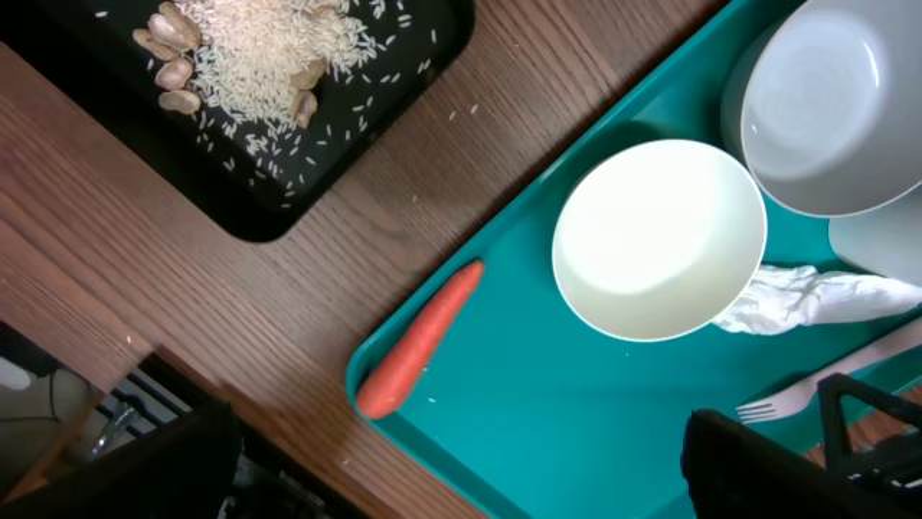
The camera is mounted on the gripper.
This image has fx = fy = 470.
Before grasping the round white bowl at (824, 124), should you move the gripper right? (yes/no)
Yes
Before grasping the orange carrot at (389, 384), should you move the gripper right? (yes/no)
No
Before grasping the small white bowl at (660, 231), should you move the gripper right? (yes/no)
Yes
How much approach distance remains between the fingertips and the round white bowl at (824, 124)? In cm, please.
Around 21.7 cm
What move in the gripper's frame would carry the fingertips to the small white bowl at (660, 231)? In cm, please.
Right: 12.7 cm, down: 4.3 cm, forward: 20.7 cm
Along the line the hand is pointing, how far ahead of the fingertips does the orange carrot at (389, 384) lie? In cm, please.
Around 17.6 cm
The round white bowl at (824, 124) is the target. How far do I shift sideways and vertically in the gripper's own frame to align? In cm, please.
Right: 21.8 cm, up: 2.3 cm
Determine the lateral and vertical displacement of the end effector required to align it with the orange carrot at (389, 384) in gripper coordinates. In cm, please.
Left: 4.9 cm, down: 14.1 cm
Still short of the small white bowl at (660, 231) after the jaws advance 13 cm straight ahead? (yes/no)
Yes
